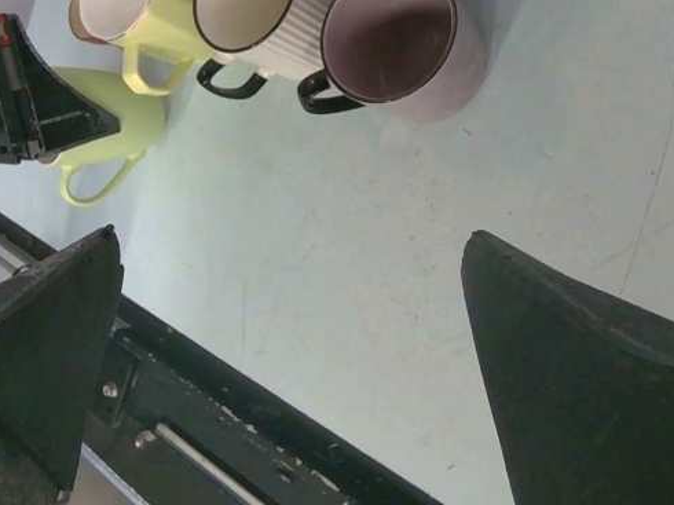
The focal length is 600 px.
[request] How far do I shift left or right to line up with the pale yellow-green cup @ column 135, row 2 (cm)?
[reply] The TCP must translate sideways to align with the pale yellow-green cup @ column 135, row 2, by 12.5 cm left.
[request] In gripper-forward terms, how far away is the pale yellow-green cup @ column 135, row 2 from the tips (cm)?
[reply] Along the tool axis, the pale yellow-green cup @ column 135, row 2 sits beyond the tool tip by 32.1 cm.
